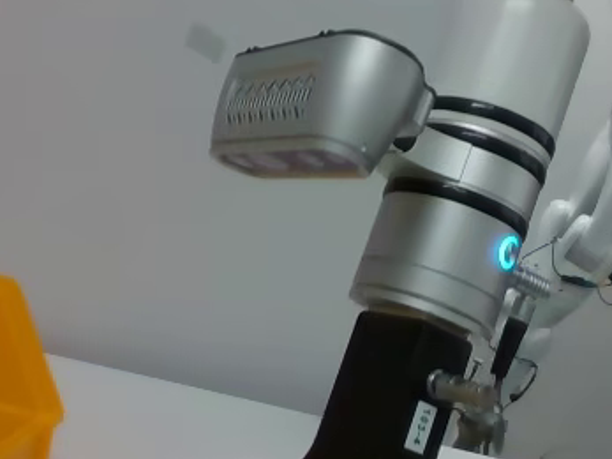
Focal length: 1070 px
Taking depth into account, what's the distance between the point at (535,166) and the point at (597,129)?
Answer: 82.0 in
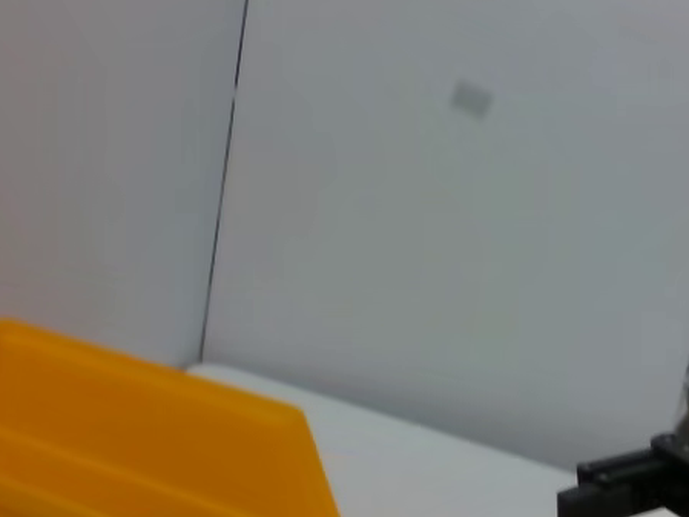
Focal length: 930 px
Taking depth into account, what's the distance between the point at (34,97) and the point at (141,299)?
Answer: 8.8 in
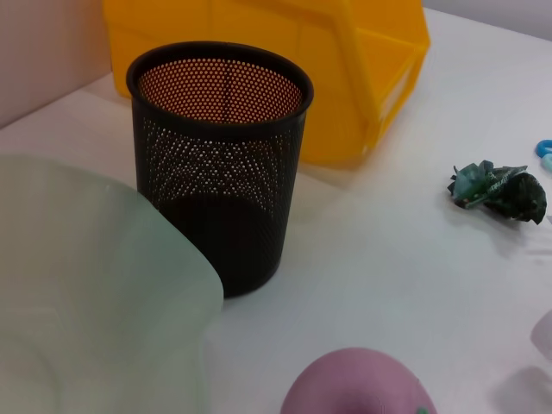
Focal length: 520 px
Taking depth into account, what's the distance between the point at (15,147) and the point at (448,328)?
Answer: 11.4 in
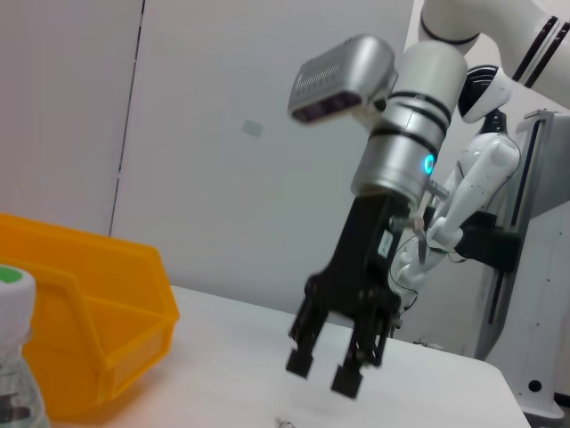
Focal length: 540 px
Taking depth into account, what's the distance between the point at (44,192) and the point at (484,327)?
Answer: 67.1 in
